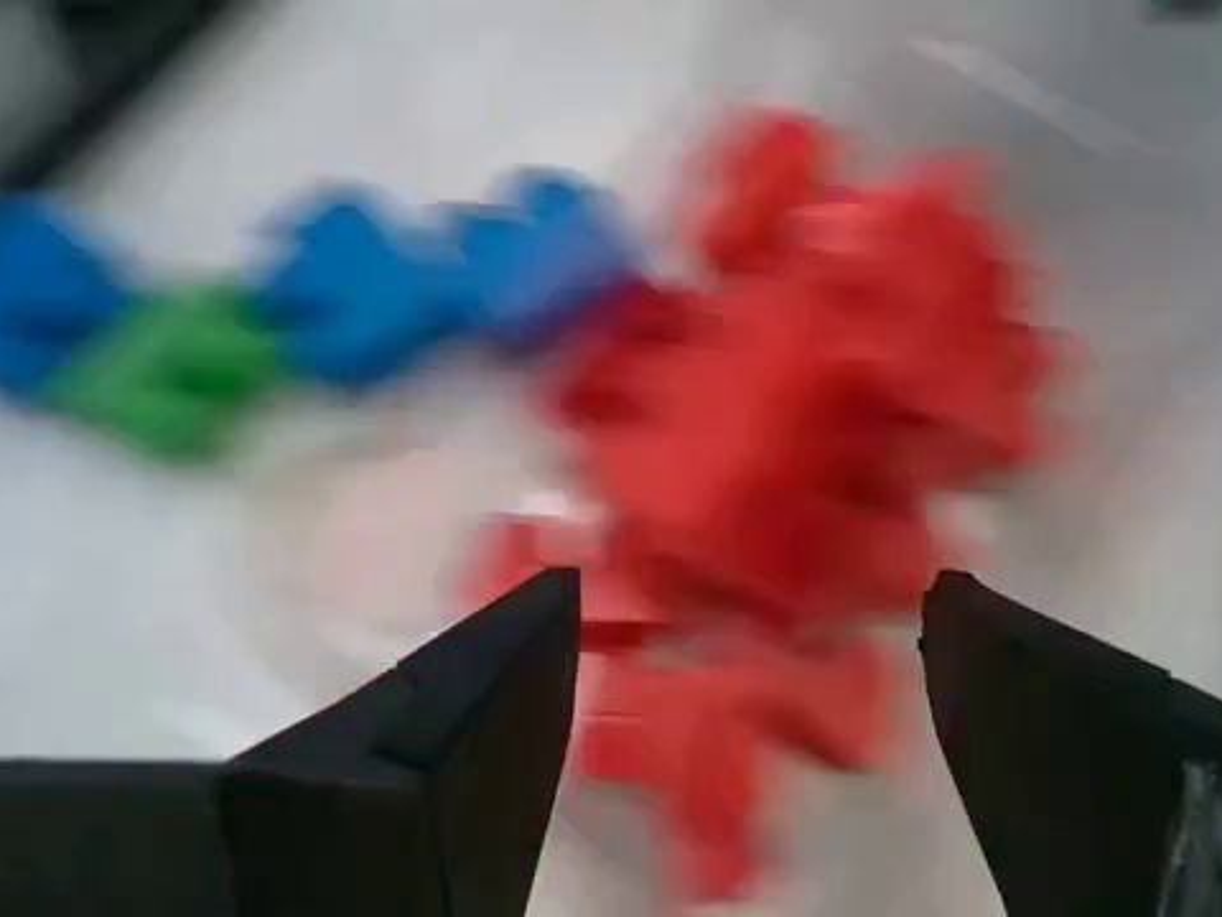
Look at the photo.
Question: If the fingers spread to 10 centimeters, is the green block at <164, 383> too wide for them? Return a boolean.
Answer: False

Question: To get the green block at <164, 383> to the horizontal middle of the wrist-camera image, which way does it need to be moved sideways?
Answer: Right

Question: What is the camera-frame offset (left/right, up/down, forward/back) of the blue block at <6, 296> relative to the green block at <164, 383>?
Answer: Left: 5 centimeters, then up: 3 centimeters, then forward: 0 centimeters

